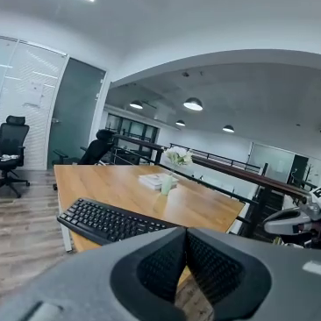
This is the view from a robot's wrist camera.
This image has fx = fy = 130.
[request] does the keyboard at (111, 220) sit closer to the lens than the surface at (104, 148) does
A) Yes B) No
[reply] A)
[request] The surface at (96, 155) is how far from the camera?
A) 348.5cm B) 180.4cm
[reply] B)
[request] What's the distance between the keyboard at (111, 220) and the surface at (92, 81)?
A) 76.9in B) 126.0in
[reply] B)
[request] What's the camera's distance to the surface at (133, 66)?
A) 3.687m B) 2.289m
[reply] B)
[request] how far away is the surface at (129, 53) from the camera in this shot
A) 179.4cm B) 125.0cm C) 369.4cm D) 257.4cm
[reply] D)
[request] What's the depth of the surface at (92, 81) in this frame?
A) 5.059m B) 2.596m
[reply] B)
